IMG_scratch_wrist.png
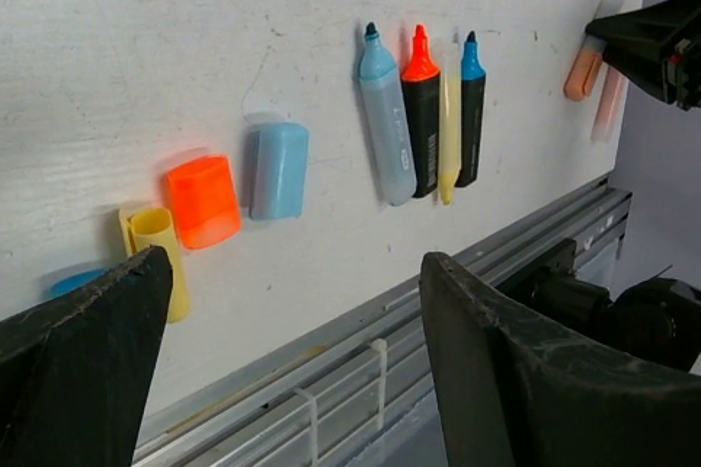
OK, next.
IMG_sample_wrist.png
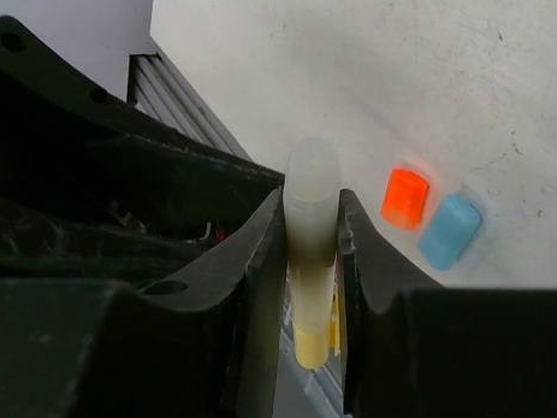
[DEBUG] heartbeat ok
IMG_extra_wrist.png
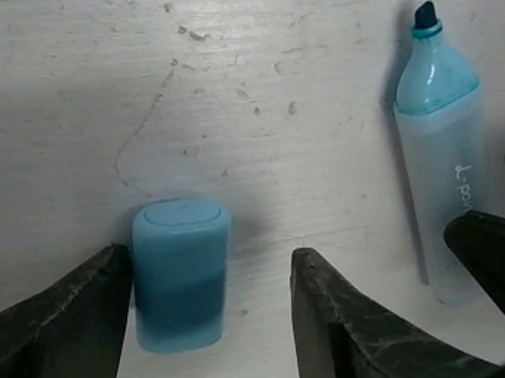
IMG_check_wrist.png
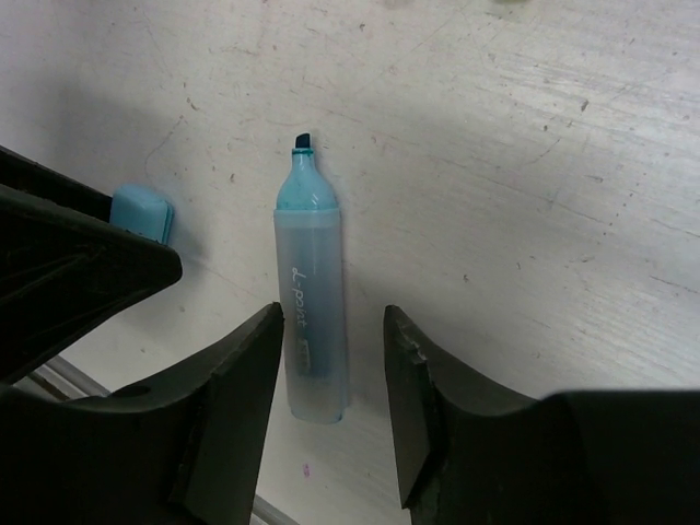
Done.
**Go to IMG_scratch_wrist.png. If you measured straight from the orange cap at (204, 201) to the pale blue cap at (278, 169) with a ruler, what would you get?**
3.7 centimeters

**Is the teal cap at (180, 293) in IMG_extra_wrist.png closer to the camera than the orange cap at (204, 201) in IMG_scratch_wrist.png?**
Yes

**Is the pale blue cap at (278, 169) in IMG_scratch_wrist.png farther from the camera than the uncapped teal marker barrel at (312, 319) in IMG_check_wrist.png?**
Yes

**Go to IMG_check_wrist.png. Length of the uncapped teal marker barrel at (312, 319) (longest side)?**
10.2 centimeters

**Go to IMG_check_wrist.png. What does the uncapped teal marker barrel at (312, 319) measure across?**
2.3 centimeters

